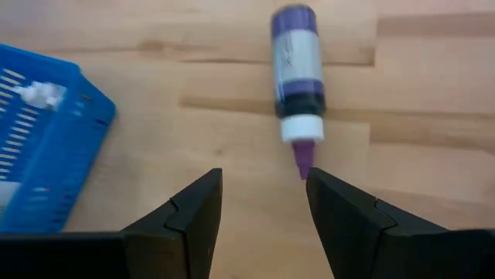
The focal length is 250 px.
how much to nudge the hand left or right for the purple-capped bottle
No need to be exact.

Right 2 cm

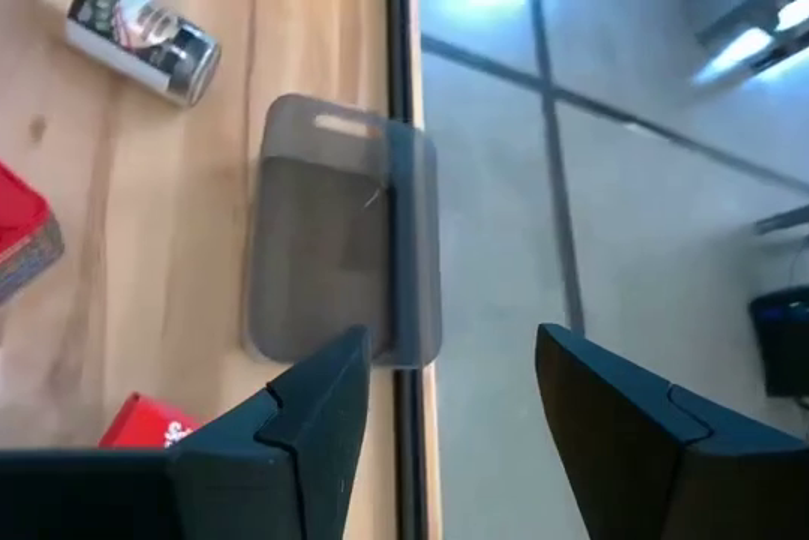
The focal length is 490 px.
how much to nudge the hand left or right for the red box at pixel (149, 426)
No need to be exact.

Left 14 cm

